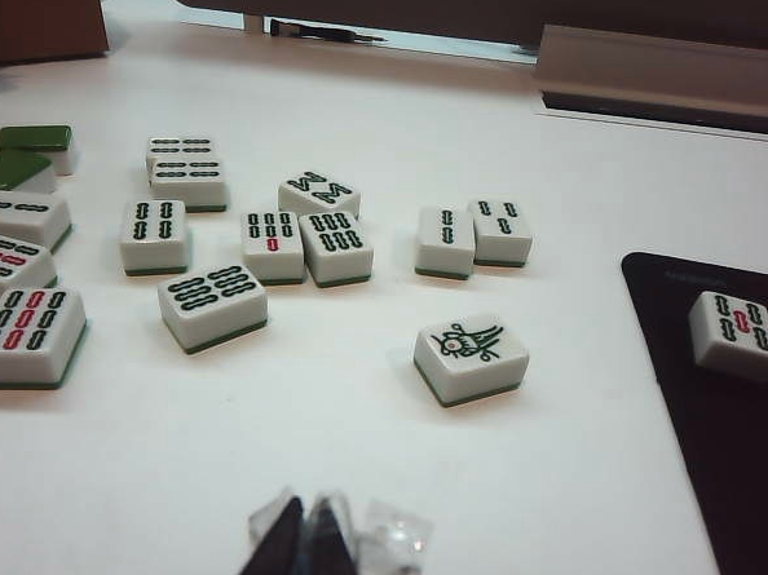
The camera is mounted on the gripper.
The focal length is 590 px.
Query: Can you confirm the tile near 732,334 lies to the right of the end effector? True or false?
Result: True
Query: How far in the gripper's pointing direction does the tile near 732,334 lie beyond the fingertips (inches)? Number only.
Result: 6.9
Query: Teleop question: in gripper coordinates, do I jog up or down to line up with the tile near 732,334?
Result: down
